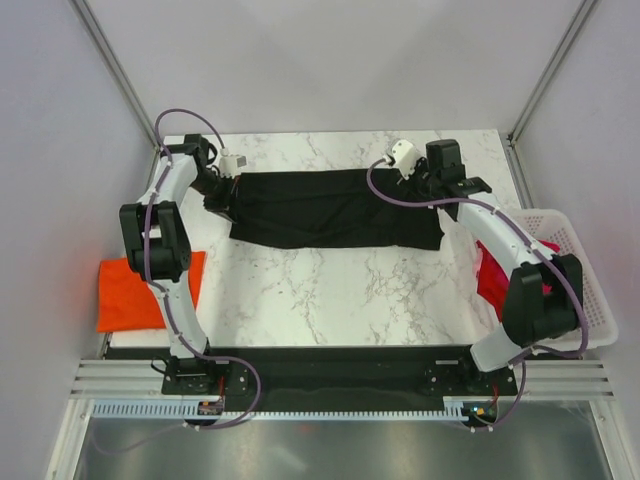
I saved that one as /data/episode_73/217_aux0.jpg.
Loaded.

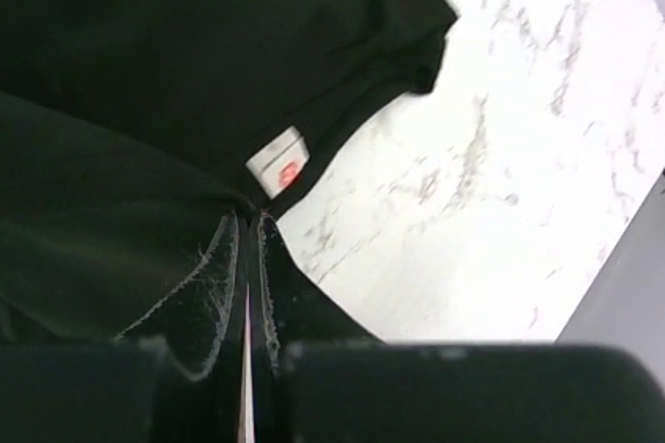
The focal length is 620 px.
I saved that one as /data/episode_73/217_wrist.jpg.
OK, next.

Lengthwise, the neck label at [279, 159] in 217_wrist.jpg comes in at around 32 millimeters.
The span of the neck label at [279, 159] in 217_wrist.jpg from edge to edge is 23 millimeters.
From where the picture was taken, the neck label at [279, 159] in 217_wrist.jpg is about 328 millimeters away.
